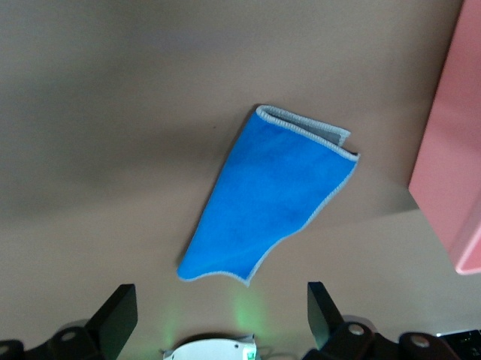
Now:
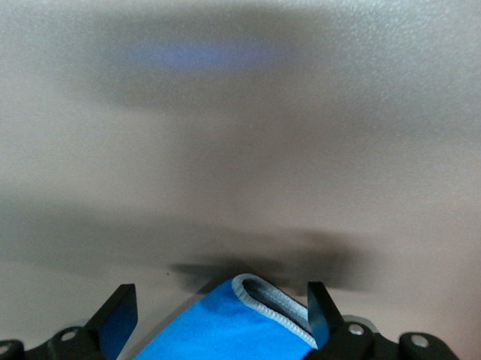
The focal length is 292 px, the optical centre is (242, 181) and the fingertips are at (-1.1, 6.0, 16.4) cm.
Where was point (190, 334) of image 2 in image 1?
[241, 157]
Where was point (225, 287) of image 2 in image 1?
[253, 116]
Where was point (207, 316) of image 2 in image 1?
[248, 139]
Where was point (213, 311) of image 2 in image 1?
[251, 134]
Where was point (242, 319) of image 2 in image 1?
[269, 132]
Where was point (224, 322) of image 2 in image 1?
[259, 138]
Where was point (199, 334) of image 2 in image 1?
[247, 154]
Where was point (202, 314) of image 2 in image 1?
[245, 140]
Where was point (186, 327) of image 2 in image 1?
[237, 154]
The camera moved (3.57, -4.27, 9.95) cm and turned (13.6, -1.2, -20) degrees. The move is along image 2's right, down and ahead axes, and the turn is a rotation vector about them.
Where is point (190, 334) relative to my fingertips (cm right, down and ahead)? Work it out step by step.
Same point in image 1: (241, 157)
Lens distortion: small
Without the rotation = (241, 157) rotated by (-13.6, 1.2, 20) degrees = (243, 228)
Parallax in y = 228 - 334 = -106 px
Pixels from centre = 228 - 181 = 47 px
Depth = (focal length · move down - pixels from centre · move ahead) / parallax = (292 · (-4.27) - 47 · 9.95) / (-106) = (-1246.84 - 467.65) / (-106) = -1714.49 / (-106) = 16.2 cm
Right of the camera = (x - centre x) · depth / focal length = (190 - 242) · 16.2 / 292 = -2.9 cm
Down from the camera = (y - centre y) · depth / focal length = (334 - 181) · 16.2 / 292 = 8.5 cm
Offset = (right, down, depth) - fingertips = (-2.9, 8.5, 16.2) - (-1.1, 6.0, 16.4) = (-1.8, 2.5, -0.2) cm
Between the fingers? no
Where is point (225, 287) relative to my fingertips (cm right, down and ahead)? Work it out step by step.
Same point in image 1: (253, 116)
Lens distortion: small
Without the rotation = (253, 116) rotated by (-13.6, 1.2, 20) degrees = (268, 193)
Parallax in y = 193 - 287 = -94 px
Pixels from centre = 193 - 181 = 12 px
Depth = (focal length · move down - pixels from centre · move ahead) / parallax = (292 · (-4.27) - 12 · 9.95) / (-94) = (-1246.84 - 119.4) / (-94) = -1366.24 / (-94) = 14.5 cm
Right of the camera = (x - centre x) · depth / focal length = (225 - 242) · 14.5 / 292 = -0.8 cm
Down from the camera = (y - centre y) · depth / focal length = (287 - 181) · 14.5 / 292 = 5.3 cm
Offset = (right, down, depth) - fingertips = (-0.8, 5.3, 14.5) - (-1.1, 6.0, 16.4) = (0.3, -0.7, -1.9) cm
Between the fingers? yes
